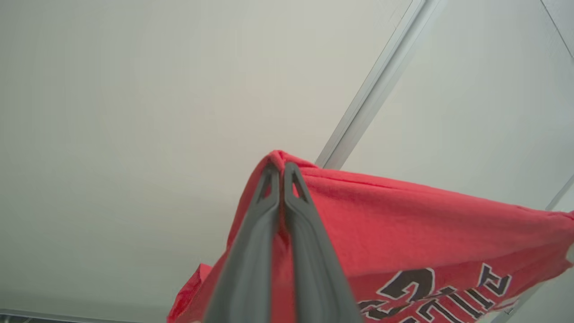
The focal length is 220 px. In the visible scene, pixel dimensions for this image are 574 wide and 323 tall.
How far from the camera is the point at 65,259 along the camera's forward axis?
0.43m

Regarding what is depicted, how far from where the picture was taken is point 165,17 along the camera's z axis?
326mm

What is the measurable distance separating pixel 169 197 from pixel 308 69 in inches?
14.38

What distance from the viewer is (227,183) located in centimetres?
45.4

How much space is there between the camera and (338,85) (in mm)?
437

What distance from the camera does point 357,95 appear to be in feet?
1.50

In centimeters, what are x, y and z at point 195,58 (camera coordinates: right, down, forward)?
(-14.8, -16.1, 35.7)

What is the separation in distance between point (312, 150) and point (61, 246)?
54.0 centimetres

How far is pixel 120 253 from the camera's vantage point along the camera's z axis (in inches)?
17.77

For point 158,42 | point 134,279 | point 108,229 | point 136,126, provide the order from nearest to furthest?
point 158,42 < point 136,126 < point 108,229 < point 134,279

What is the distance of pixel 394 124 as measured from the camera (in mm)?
503

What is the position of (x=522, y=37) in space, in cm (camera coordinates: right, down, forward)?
(55.2, -27.8, 47.9)

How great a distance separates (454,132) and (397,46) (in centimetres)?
28.5

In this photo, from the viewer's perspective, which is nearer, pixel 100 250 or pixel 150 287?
pixel 100 250

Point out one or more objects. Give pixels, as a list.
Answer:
- red jersey [403, 224]

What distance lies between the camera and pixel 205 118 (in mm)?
397

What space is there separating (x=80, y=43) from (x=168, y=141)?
7.42 inches

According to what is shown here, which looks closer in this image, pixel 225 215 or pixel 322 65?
pixel 322 65
